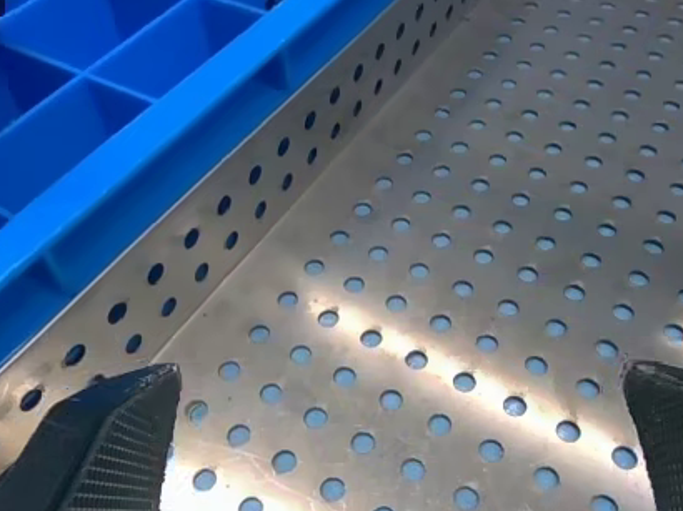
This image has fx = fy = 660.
1. What depth would a depth sensor at the camera report for the steel tray at (468, 460)?
A) 18.3 centimetres B) 39.1 centimetres C) 83.5 centimetres
A) 18.3 centimetres
2. Give the depth of the surface at (682, 29) relative to the camera.
A) 32.3 centimetres B) 16.6 centimetres
A) 32.3 centimetres
3. Which of the surface at (533, 19) or the surface at (67, 124) is the shorter distance from the camera?
A) the surface at (533, 19) B) the surface at (67, 124)
B) the surface at (67, 124)
4. At what distance from the camera does the surface at (9, 142) appear?
A) 31.4 centimetres B) 20.1 centimetres
B) 20.1 centimetres
5. What's the z-distance of the surface at (165, 443) from the camera?
A) 27.3 centimetres B) 16.0 centimetres C) 9.4 centimetres
C) 9.4 centimetres
6. Need depth of the surface at (413, 248) from the camera.
A) 23.6 centimetres B) 15.2 centimetres
A) 23.6 centimetres
